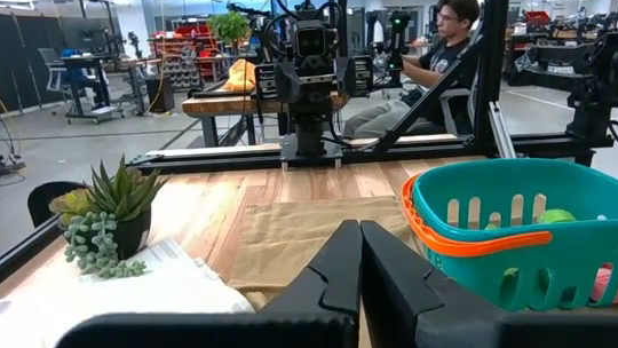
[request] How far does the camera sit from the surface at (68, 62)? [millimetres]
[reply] 4725 millimetres
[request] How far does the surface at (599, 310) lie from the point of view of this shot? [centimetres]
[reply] 31.8 centimetres
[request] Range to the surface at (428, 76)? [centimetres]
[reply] 198.3 centimetres
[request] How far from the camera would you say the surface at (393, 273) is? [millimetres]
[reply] 72 millimetres
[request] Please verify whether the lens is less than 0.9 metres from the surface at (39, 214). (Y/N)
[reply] Y
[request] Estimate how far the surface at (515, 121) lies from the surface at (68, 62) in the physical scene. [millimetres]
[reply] 5245 millimetres
